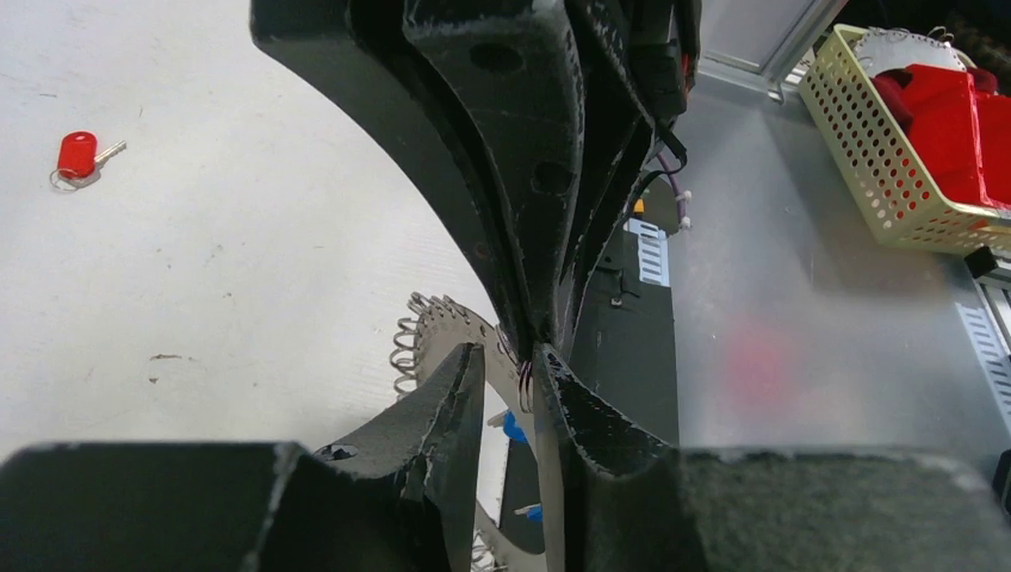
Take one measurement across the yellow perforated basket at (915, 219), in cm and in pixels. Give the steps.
Actual span ≈ 28.4 cm
Edges: (815, 60), (958, 253)
Span in the image = √((958 - 815)² + (253 - 60)²) = 240 px
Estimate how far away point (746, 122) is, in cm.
62.7
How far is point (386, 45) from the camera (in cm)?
8.6
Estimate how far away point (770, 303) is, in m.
0.48
